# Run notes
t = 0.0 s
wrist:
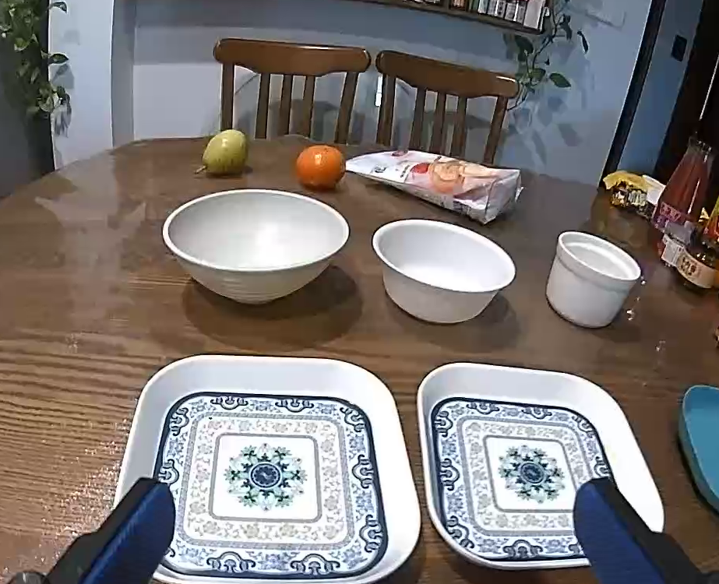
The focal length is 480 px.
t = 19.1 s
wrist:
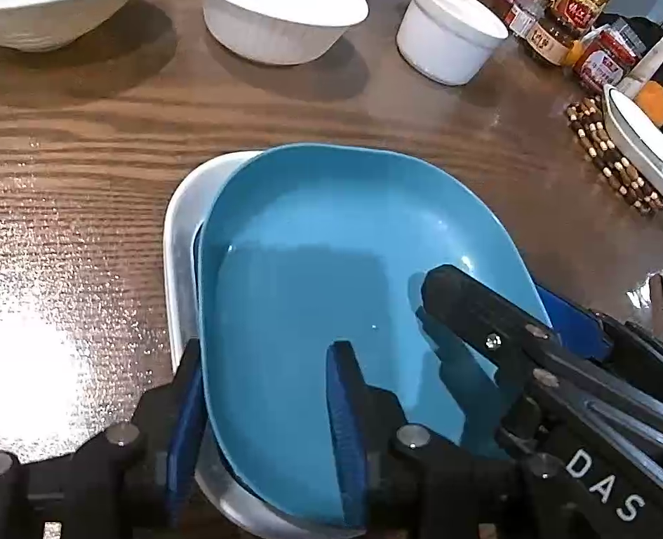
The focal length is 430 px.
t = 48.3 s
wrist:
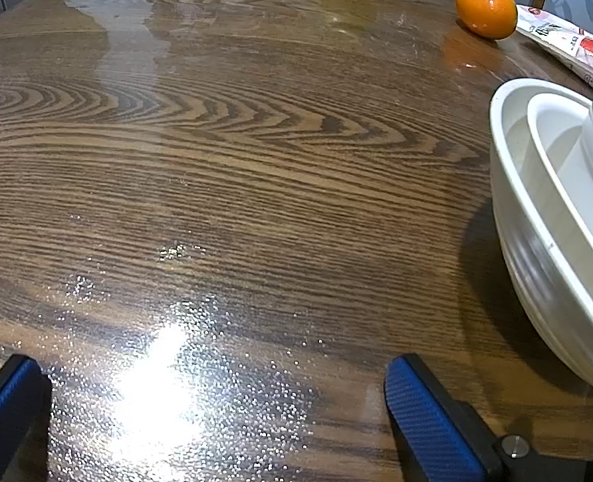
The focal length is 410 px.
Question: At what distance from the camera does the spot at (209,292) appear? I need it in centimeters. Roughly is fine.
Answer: 13

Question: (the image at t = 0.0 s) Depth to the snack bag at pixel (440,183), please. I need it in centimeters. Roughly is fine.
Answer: 56

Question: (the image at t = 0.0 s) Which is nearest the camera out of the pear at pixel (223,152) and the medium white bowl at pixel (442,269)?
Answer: medium white bowl

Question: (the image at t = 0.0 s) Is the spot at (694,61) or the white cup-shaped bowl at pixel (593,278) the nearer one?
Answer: white cup-shaped bowl at pixel (593,278)

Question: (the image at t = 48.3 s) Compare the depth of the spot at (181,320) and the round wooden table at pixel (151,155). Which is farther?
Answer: round wooden table at pixel (151,155)

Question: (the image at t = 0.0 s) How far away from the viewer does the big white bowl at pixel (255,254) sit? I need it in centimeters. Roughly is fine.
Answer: 40

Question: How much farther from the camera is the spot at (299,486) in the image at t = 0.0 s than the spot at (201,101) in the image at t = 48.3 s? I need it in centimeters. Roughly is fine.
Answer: 4

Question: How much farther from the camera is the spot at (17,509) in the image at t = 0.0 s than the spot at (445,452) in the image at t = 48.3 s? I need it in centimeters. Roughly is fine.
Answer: 10

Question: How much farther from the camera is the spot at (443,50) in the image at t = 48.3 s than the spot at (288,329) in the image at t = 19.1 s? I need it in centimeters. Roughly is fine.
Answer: 13

